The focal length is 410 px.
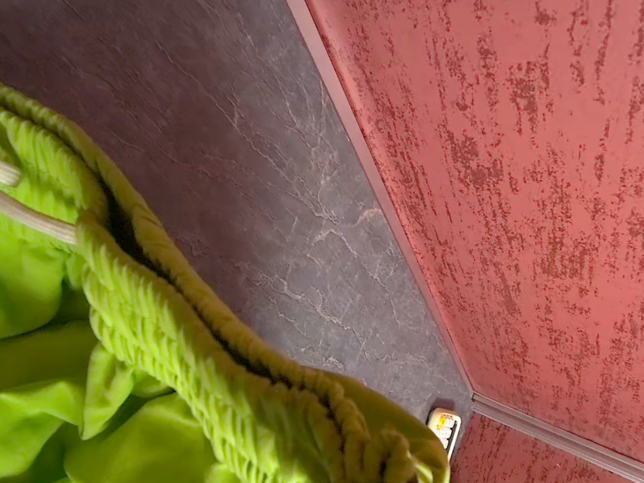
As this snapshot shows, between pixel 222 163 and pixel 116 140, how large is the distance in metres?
0.07

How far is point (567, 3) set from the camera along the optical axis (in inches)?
9.52

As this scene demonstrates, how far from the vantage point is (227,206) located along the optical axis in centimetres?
32.0

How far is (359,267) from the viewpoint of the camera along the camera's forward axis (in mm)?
465

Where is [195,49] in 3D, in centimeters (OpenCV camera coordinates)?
(-8.0, -11.7, 28.1)

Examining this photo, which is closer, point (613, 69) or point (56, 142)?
point (56, 142)

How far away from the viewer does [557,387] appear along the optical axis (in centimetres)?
67.4

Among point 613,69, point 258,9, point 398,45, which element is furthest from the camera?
point 398,45

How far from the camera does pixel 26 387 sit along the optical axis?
0.617 feet

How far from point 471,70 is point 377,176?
0.548 ft

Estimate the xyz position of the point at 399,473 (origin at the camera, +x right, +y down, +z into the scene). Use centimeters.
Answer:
(1.6, 4.4, 8.0)

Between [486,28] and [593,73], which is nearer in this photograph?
[593,73]

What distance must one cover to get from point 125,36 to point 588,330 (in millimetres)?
556

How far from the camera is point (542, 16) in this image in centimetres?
25.6

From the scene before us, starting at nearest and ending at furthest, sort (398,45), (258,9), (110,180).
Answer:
(110,180) < (258,9) < (398,45)

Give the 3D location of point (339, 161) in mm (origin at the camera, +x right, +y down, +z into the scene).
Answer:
(20, -74, 408)

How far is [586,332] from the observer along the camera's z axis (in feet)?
1.61

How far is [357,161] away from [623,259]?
0.916 ft

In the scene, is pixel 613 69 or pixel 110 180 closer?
pixel 110 180

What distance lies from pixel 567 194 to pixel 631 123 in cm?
8.9

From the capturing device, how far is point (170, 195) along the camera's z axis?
0.28 m

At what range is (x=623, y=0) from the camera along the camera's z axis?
22.3 centimetres

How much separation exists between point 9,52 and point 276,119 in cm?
16.9
